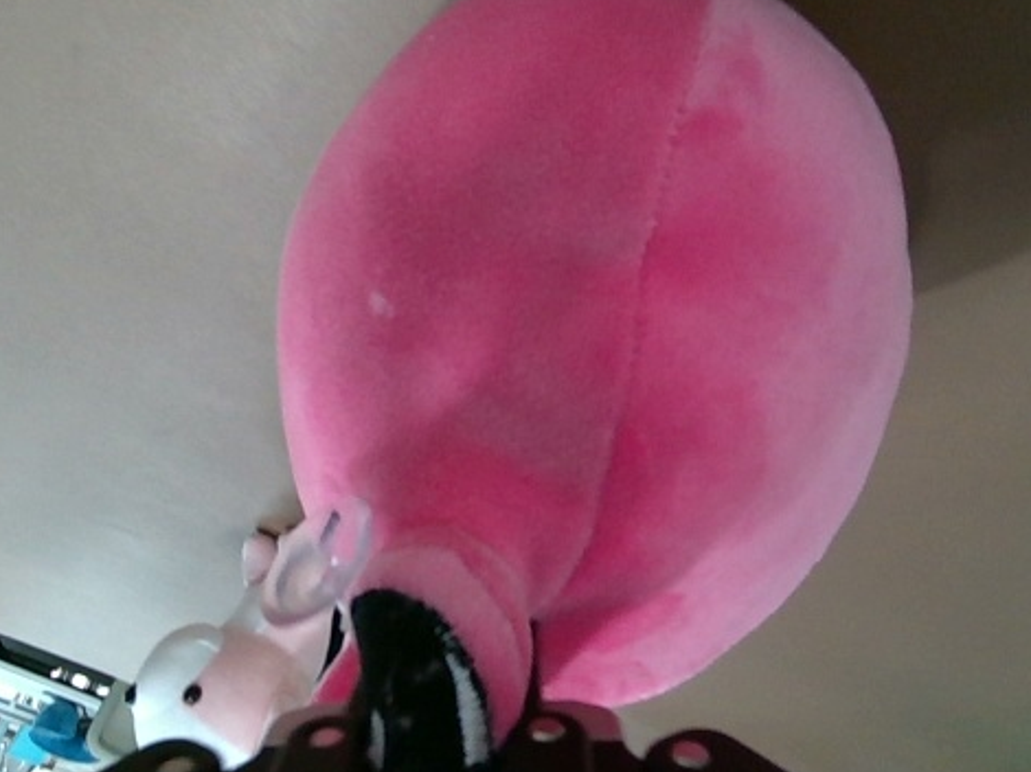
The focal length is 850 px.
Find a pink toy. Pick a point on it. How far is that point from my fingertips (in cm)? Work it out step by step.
Where the fingertips would meet: pixel (456, 663), depth ≈ 16.4 cm
Pink toy: pixel (591, 327), depth ≈ 14.0 cm
Ahead = object depth - fingertip depth = 14.0 - 16.4 = -2.4 cm
Right of the fingertips ≈ 2.4 cm
Down from the fingertips ≈ -6.4 cm
Total distance = sqrt(ahead^2 + right^2 + down^2) = sqrt((-2.4)^2 + 2.4^2 + (-6.4)^2) = 7.2 cm
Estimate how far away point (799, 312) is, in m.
0.150
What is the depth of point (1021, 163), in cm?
21.3
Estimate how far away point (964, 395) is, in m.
0.290
